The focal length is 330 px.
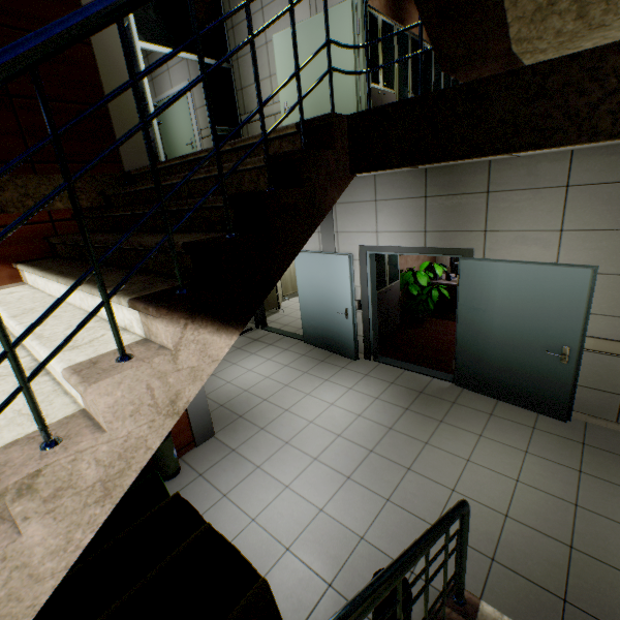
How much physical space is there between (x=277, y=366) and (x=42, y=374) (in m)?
5.02

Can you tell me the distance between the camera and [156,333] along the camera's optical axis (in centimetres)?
128

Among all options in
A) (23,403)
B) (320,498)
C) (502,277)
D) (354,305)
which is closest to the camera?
(23,403)

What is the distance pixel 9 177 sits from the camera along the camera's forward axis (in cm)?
277

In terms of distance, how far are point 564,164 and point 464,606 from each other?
4.29 m

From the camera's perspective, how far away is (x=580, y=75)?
1.15m

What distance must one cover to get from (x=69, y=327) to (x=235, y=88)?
21.1 ft

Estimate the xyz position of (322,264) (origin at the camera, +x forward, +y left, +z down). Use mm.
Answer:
(6129, -247, -855)

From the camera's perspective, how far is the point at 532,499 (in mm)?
3332

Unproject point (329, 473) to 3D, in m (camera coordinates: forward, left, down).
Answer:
(3.91, -0.23, 1.92)

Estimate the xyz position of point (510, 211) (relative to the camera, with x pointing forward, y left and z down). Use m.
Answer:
(4.06, -2.51, -1.23)

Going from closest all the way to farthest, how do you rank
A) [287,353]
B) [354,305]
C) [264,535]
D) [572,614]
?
[572,614]
[264,535]
[354,305]
[287,353]

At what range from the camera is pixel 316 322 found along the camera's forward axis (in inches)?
267

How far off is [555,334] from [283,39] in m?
5.80

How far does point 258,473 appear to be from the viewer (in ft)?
13.2

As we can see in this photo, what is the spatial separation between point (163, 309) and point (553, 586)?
3596 millimetres

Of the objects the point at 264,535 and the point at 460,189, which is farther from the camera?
the point at 460,189

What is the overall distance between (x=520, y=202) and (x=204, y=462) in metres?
5.11

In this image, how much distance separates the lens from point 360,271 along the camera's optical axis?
5806 millimetres

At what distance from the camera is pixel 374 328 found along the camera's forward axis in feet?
20.1

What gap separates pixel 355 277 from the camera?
5.94m

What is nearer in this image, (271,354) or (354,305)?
(354,305)

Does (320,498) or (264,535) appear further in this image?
(320,498)
